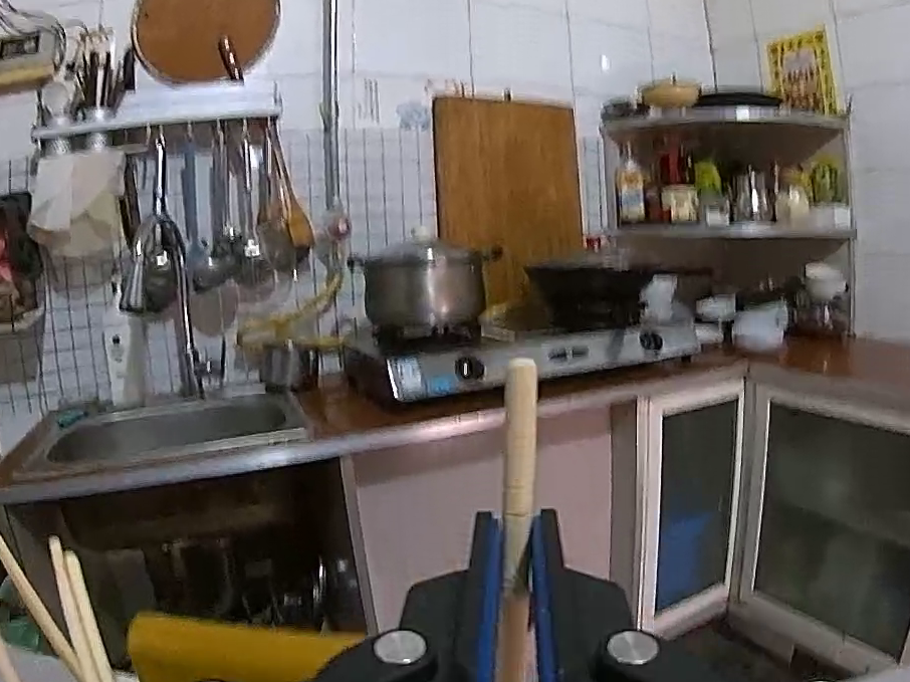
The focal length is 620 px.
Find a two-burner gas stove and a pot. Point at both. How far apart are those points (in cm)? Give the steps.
Two-burner gas stove: pixel (395, 371), depth ≈ 103.4 cm
Pot: pixel (422, 280), depth ≈ 116.4 cm
Difference across the image ≈ 17.3 cm
Depth difference = 116.4 - 103.4 = 13.0 cm
Total distance = sqrt(difference across the image^2 + depth difference^2) = sqrt(17.3^2 + 13.0^2) = 21.6 cm
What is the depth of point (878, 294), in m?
1.56
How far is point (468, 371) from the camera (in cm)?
108.8
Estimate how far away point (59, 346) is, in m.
1.15
